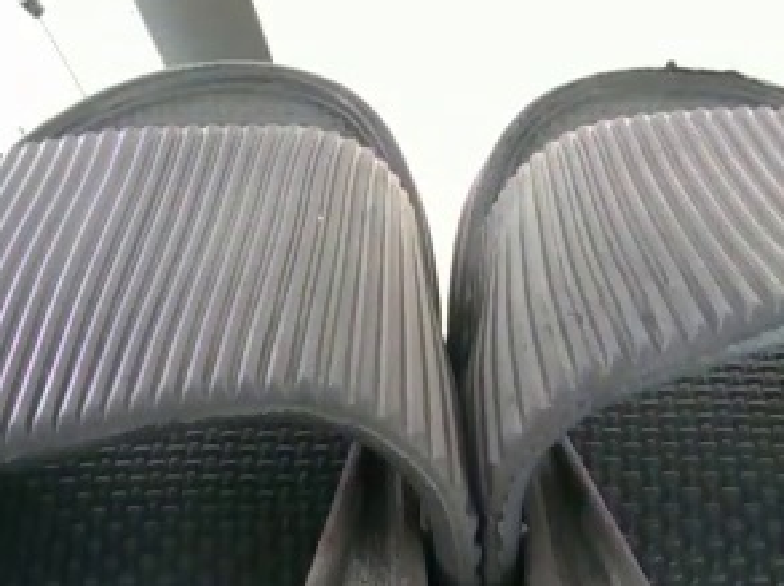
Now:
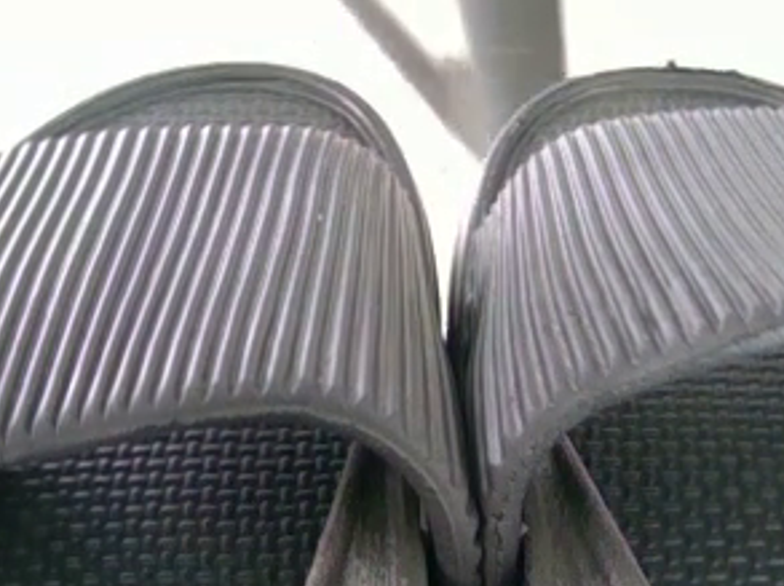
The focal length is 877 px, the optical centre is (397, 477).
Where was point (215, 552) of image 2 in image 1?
moved
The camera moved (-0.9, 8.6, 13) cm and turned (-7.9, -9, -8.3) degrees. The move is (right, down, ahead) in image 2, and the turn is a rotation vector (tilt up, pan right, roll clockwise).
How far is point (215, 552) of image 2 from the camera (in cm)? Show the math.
In image 1: it moved, so can't triangulate
Estimated depth ~ 12.0 cm
